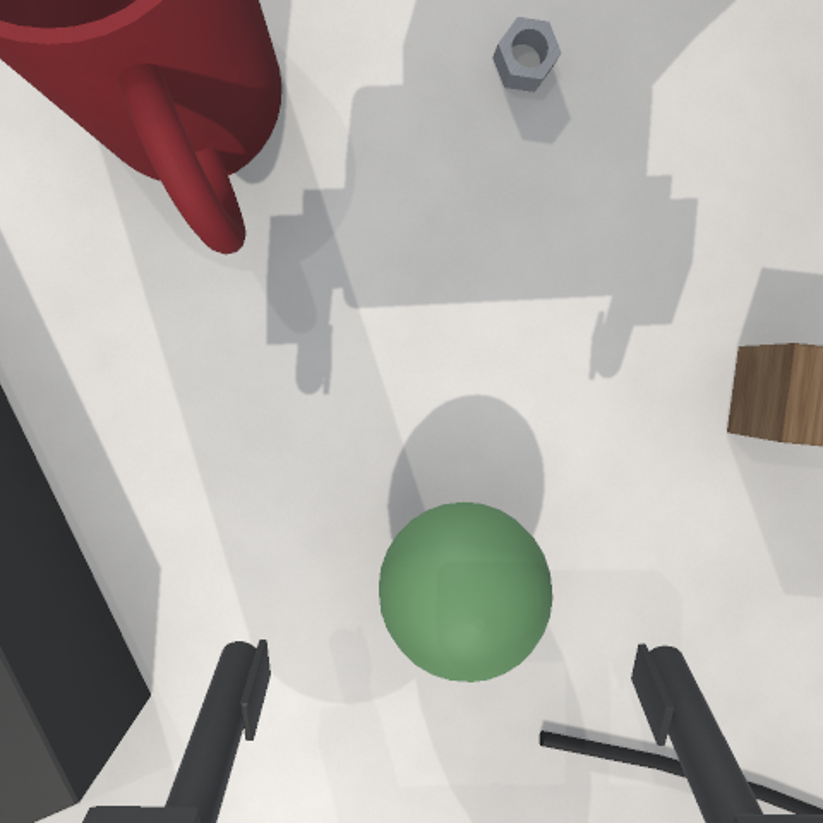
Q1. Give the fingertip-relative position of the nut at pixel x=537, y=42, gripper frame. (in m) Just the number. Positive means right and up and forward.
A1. (0.033, 0.146, 0.138)

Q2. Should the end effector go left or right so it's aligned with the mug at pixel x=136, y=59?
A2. left

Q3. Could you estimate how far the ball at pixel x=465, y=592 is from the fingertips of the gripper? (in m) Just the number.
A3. 0.027

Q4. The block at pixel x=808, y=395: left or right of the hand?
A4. right

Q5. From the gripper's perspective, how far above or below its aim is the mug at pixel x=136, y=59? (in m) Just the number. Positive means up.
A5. 0.132

